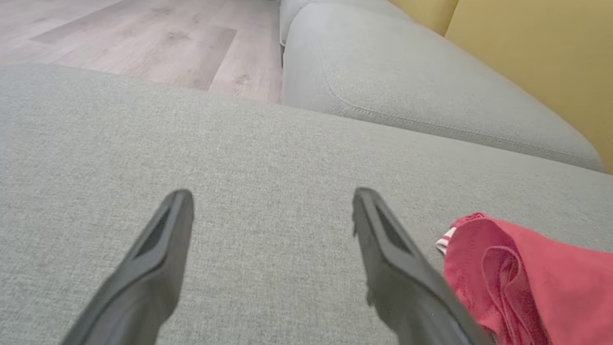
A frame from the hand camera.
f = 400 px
The surface at 30,221 — depth?
a: 22.7 centimetres b: 34.7 centimetres
a
Camera-to-surface at 206,300 range?
a: 5.8 centimetres b: 41.1 centimetres c: 21.4 centimetres d: 11.2 centimetres
c
What is the distance between the surface at 206,300 and the surface at 564,249, measured point to point?
a: 21.2 centimetres b: 29.7 centimetres c: 15.1 centimetres d: 41.8 centimetres
a
What's the z-distance of the surface at 270,207 from the camera?
a: 42.6 centimetres b: 29.0 centimetres c: 91.9 centimetres d: 62.6 centimetres
b
Is distance camera to the surface at 564,249 smaller than 16 centimetres?
a: No b: Yes
a
